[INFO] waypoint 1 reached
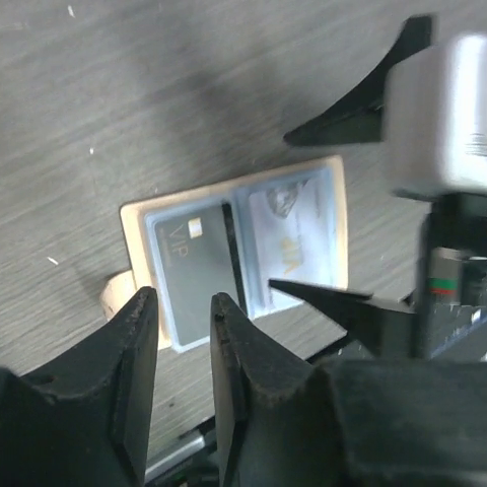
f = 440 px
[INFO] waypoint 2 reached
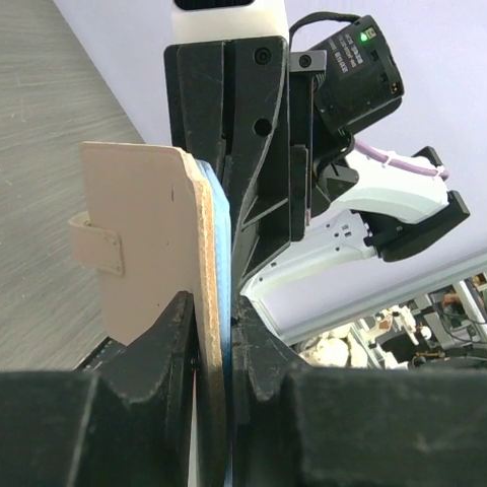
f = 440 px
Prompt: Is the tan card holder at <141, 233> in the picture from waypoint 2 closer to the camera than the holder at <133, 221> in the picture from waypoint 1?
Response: yes

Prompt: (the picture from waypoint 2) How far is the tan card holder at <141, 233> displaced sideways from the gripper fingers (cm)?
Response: 2.6cm left

